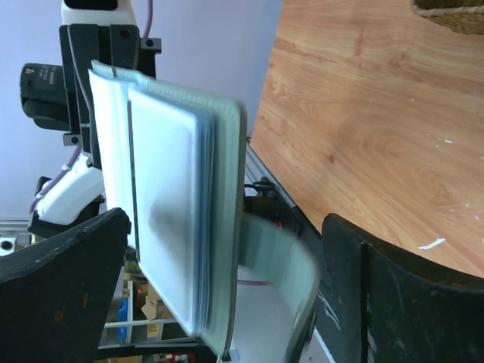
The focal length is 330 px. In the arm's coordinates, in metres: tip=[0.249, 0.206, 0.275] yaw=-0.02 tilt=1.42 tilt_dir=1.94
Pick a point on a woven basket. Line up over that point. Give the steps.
Woven basket: pixel (475, 12)
Spot straight below the gripper: (223, 215)
Gap right in the picture ~ 0.012 m
Gap up in the picture ~ 0.166 m
Picture right, in the arm's axes = (cos(yaw), sin(yaw)) = (cos(-0.02), sin(-0.02)) = (1.000, -0.020)
Picture up, in the arm's axes = (-sin(yaw), cos(yaw)) = (0.020, 1.000)
Move = gap right * picture right + gap up * picture up = 0.012 * (1.000, -0.020) + 0.166 * (0.020, 1.000) = (0.015, 0.166) m
New position = tip + move = (0.249, 0.206) + (0.015, 0.166) = (0.264, 0.372) m
Length of the move = sqrt(0.015**2 + 0.166**2) = 0.167 m
Lined up to begin with (within 0.02 m)? 0.167 >= 0.02, so no
